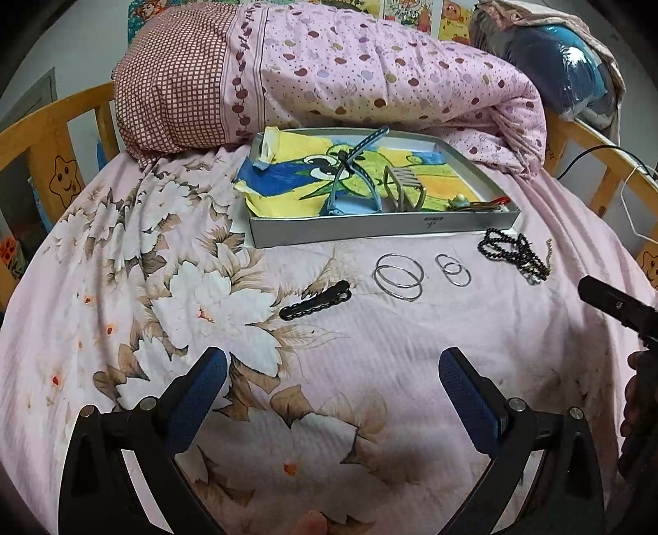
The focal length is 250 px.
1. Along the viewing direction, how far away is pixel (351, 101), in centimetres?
33.1 centimetres
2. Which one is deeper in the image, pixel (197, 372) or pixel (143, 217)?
Pixel (143, 217)
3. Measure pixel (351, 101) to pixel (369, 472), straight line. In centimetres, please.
44.9 centimetres
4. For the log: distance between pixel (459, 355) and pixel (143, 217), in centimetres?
34.0 centimetres
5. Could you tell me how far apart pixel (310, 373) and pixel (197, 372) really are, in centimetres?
8.4 centimetres
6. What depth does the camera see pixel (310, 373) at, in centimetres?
15.3 centimetres
